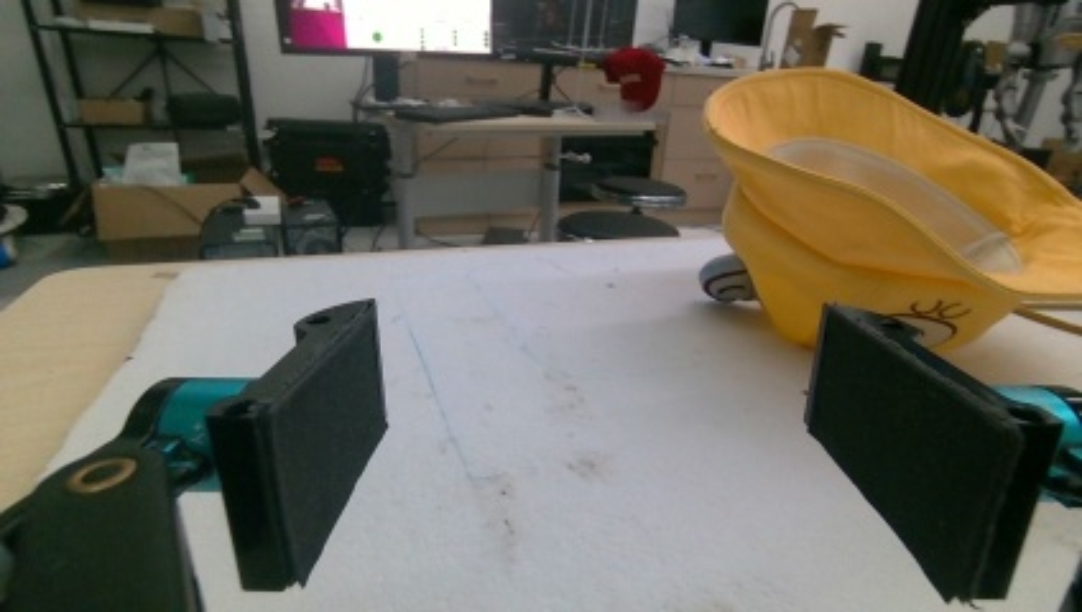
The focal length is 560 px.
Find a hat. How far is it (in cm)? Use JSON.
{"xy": [634, 67], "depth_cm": 169.5}
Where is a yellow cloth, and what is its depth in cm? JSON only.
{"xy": [833, 246], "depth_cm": 25.2}
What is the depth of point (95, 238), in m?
2.295
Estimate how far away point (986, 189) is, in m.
0.345
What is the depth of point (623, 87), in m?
1.746
